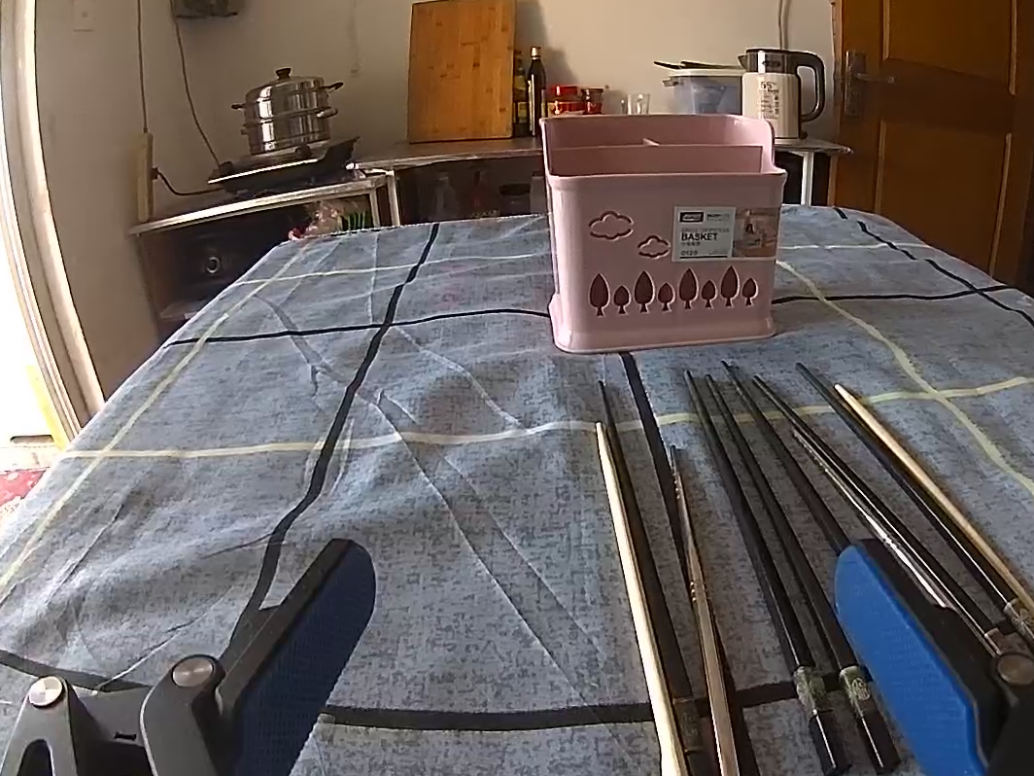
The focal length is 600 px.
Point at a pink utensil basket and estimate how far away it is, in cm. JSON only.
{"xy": [664, 241], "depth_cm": 35.3}
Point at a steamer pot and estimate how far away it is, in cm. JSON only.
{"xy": [288, 115], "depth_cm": 125.6}
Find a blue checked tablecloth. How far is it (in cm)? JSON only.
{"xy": [438, 475], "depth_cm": 25.9}
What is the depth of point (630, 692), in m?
0.163
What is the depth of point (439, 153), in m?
1.317
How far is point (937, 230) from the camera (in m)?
1.586
